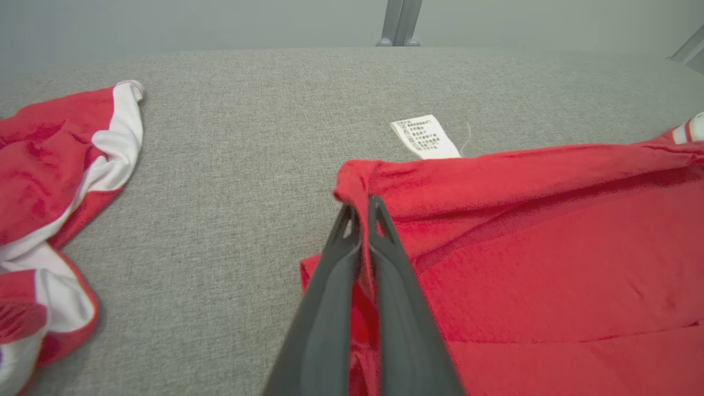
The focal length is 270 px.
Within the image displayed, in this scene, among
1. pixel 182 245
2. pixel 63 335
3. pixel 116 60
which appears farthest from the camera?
pixel 116 60

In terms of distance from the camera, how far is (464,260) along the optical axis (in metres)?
0.155

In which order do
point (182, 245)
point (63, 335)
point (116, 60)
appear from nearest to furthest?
point (63, 335)
point (182, 245)
point (116, 60)

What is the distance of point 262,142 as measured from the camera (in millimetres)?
188

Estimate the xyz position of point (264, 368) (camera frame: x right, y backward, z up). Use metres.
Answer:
(-0.038, -0.115, -0.078)

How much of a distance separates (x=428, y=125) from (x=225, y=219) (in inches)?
6.41

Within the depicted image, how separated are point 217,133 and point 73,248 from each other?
10.4cm

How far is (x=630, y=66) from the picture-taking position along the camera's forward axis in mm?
355

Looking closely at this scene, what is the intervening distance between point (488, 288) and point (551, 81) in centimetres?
26.8

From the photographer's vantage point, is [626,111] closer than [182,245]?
No

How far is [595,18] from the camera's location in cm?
65.8

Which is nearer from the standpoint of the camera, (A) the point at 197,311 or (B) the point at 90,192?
(A) the point at 197,311

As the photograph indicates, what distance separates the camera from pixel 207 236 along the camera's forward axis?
145 mm

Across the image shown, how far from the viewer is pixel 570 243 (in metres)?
0.168

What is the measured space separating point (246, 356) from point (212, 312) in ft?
0.084

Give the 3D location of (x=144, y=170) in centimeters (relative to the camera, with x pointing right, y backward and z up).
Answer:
(-13.0, -16.6, 1.2)

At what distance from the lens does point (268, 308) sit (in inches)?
5.04

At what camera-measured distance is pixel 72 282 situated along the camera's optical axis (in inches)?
4.66

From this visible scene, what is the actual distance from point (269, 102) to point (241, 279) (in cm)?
14.3

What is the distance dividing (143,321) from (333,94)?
197mm

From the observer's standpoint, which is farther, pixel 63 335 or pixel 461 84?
pixel 461 84

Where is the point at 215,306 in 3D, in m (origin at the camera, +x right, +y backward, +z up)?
(-0.065, -0.126, -0.056)

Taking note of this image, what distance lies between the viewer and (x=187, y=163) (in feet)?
0.565
